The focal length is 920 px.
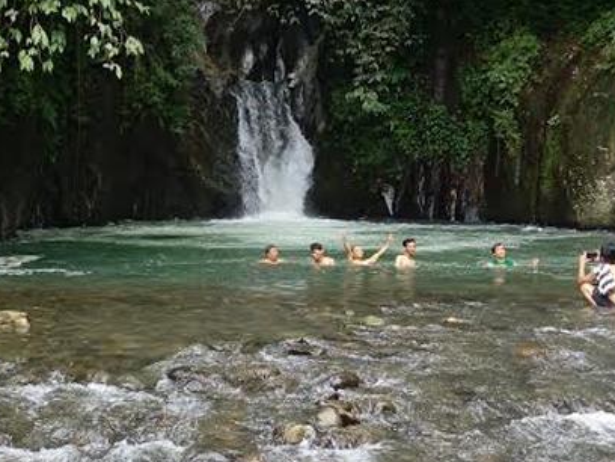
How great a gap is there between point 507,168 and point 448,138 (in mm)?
2002

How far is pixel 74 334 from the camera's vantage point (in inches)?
323

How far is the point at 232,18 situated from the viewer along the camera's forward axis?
23344mm

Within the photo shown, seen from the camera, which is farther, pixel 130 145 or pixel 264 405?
pixel 130 145

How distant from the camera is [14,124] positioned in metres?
16.3

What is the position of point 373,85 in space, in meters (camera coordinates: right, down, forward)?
(1.68, -3.75, 23.88)

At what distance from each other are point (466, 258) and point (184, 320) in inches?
266

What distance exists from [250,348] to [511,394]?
2250 mm

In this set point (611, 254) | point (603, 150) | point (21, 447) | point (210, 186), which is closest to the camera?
point (21, 447)

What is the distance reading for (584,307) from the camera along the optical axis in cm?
1032

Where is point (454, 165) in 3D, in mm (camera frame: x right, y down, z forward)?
(3605, -1617, 22957)

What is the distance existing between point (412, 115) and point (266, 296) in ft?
46.2

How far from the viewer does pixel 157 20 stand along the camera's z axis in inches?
775

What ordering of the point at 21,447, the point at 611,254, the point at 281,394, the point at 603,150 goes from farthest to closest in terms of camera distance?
the point at 603,150 > the point at 611,254 > the point at 281,394 > the point at 21,447

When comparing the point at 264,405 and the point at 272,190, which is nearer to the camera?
the point at 264,405

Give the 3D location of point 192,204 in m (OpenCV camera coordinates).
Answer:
(-2.83, -0.65, 22.45)

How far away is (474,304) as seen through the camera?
1038cm

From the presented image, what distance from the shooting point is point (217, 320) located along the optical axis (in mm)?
9066

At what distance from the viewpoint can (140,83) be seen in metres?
20.5

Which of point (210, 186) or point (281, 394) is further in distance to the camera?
point (210, 186)

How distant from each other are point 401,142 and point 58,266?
12644 mm

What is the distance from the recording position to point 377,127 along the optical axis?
2409 centimetres

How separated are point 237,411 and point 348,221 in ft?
57.2
